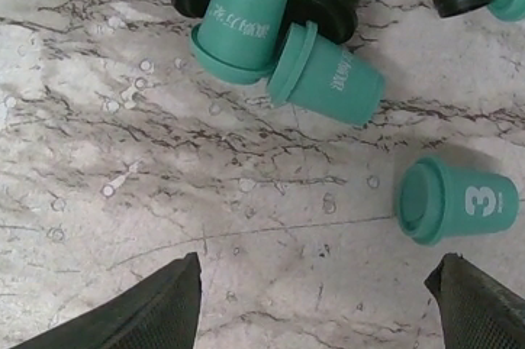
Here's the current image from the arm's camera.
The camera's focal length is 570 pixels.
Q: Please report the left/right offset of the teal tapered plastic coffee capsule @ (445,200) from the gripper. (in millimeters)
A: 50 to the right
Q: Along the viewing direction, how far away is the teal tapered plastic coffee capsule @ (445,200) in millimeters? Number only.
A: 217
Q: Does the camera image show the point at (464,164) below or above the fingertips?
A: above
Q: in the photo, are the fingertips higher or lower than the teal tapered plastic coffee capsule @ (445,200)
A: lower
